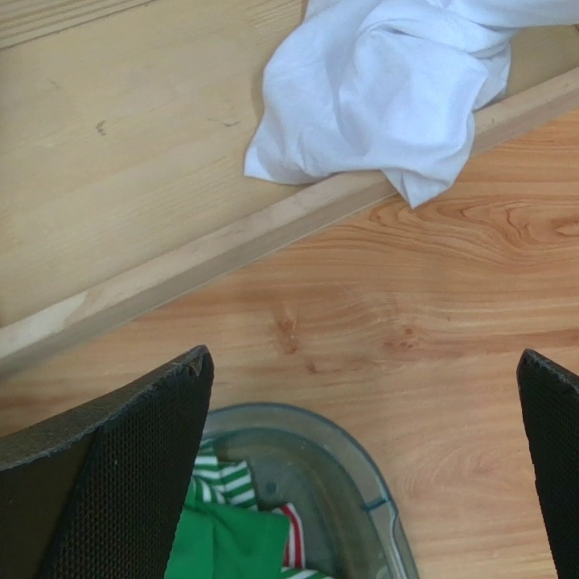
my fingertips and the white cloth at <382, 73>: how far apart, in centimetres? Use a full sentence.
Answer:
The gap between the jaw tips and the white cloth at <382, 73> is about 26.3 centimetres.
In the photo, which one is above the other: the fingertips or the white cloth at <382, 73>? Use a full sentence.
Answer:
The white cloth at <382, 73> appears above the fingertips in the photo.
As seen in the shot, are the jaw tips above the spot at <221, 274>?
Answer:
No.
